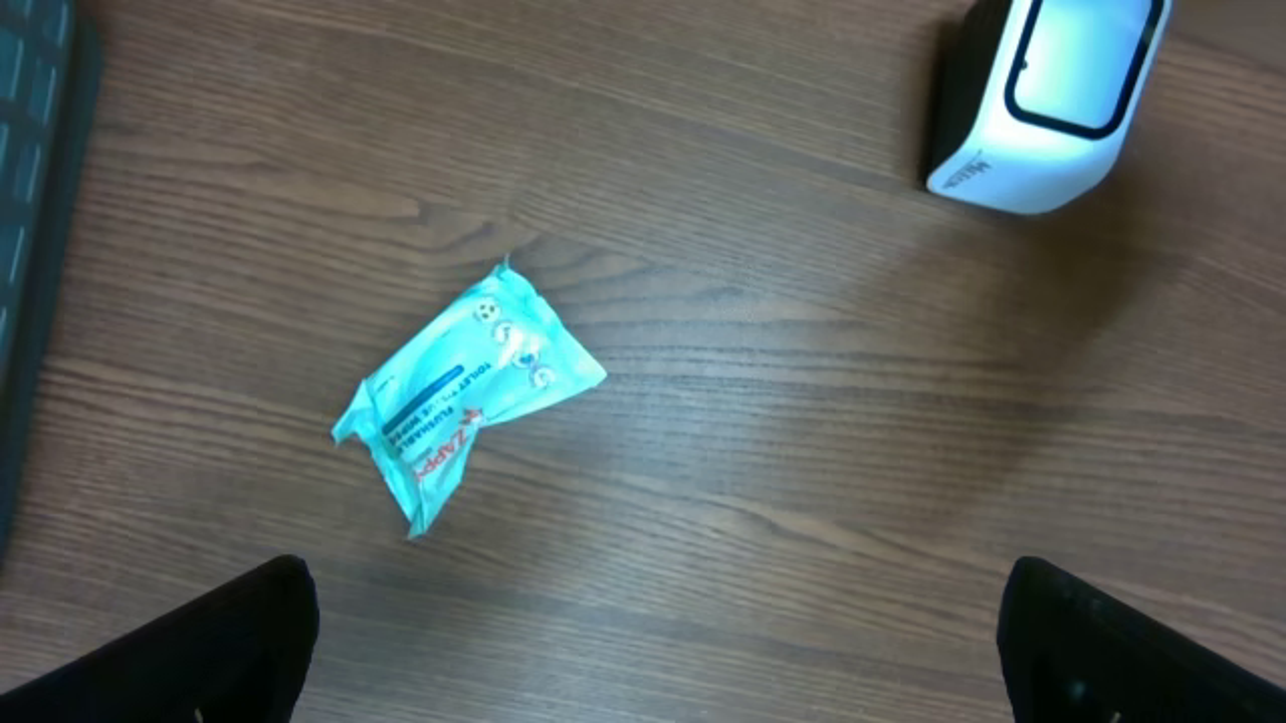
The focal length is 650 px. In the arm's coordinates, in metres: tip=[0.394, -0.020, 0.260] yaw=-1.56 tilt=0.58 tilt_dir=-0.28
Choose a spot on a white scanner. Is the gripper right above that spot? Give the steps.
White scanner: at (1047, 63)
Going straight down, the gripper lands at: (553, 473)
Error right in the image ≈ 0.251 m
Error up in the image ≈ 0.218 m
Image right, in the arm's axes = (cos(yaw), sin(yaw)) = (cos(-1.56), sin(-1.56)) = (0.011, -1.000)
Image up, in the arm's axes = (-sin(yaw), cos(yaw)) = (1.000, 0.011)
Move = error right × image right + error up × image up = 0.251 × (0.011, -1.000) + 0.218 × (1.000, 0.011) = (0.221, -0.249) m
New position = tip + move = (0.394, -0.020) + (0.221, -0.249) = (0.615, -0.269) m
Distance to move = √(0.221² + (-0.249)²) = 0.333 m
Lined up (within 0.02 m)? 0.333 ≥ 0.02, so no
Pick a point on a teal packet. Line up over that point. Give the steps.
Teal packet: at (493, 362)
Going straight down, the gripper lands at: (553, 473)
Error right in the image ≈ -0.031 m
Error up in the image ≈ 0.056 m
Image right, in the arm's axes = (cos(yaw), sin(yaw)) = (cos(-1.56), sin(-1.56)) = (0.011, -1.000)
Image up, in the arm's axes = (-sin(yaw), cos(yaw)) = (1.000, 0.011)
Move = error right × image right + error up × image up = -0.031 × (0.011, -1.000) + 0.056 × (1.000, 0.011) = (0.056, 0.032) m
New position = tip + move = (0.394, -0.020) + (0.056, 0.032) = (0.450, 0.012) m
Distance to move = √(0.056² + 0.032²) = 0.064 m
Already lined up (within 0.02 m)? 0.064 ≥ 0.02, so no
